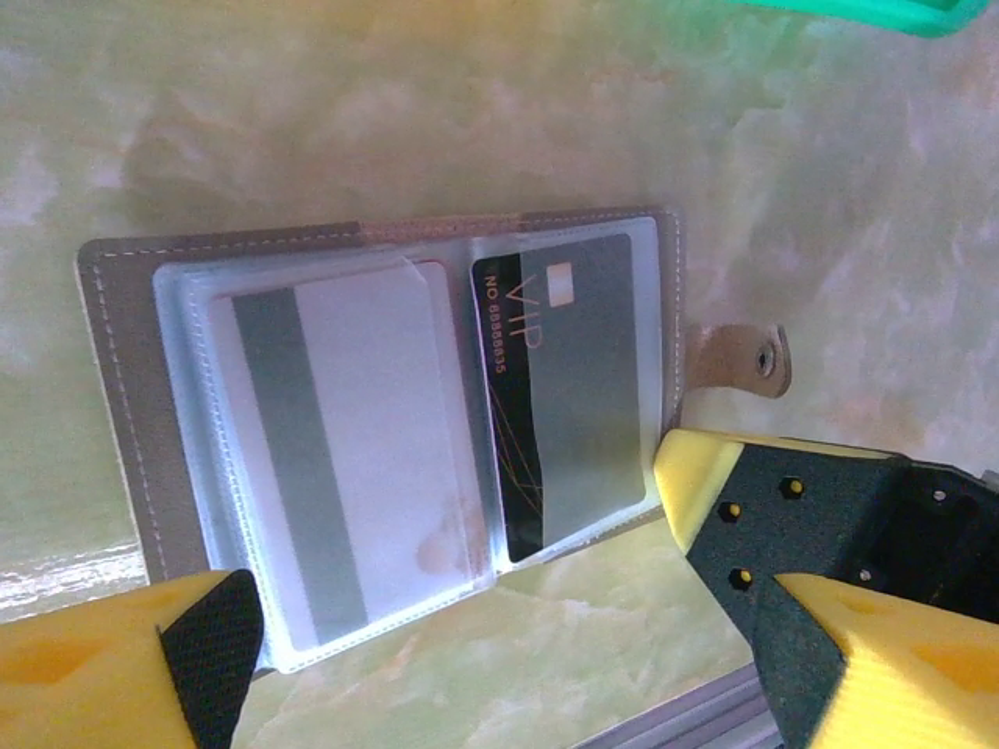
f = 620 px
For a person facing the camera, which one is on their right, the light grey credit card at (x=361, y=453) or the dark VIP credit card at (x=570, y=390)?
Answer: the light grey credit card
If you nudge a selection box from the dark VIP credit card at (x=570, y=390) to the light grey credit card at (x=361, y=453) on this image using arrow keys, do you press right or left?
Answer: left
